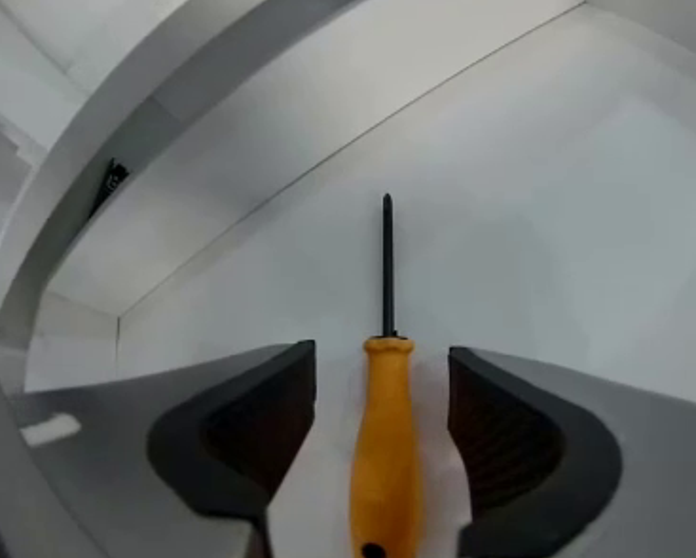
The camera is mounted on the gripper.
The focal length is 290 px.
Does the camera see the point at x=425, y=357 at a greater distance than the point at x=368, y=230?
No
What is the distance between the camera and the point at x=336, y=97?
About 6.0 inches.
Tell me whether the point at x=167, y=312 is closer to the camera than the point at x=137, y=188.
No
